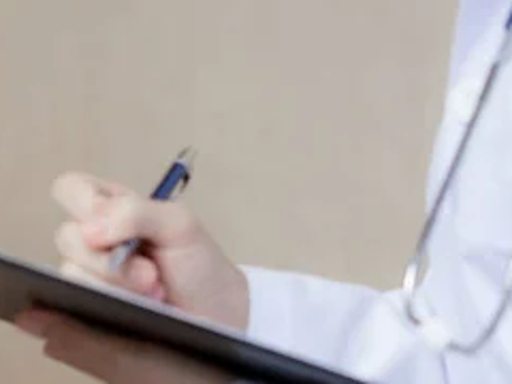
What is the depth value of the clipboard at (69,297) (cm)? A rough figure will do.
114 cm
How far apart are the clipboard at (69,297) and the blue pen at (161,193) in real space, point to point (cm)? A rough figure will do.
21 cm
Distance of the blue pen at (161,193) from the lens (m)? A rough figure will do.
1.33 m
